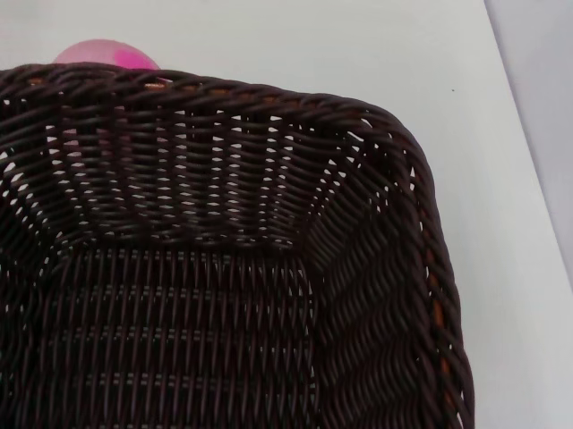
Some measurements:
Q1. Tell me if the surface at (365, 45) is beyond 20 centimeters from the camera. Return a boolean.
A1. true

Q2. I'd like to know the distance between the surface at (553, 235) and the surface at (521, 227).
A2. around 2.3 centimeters

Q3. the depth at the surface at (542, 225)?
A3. around 35.7 centimeters

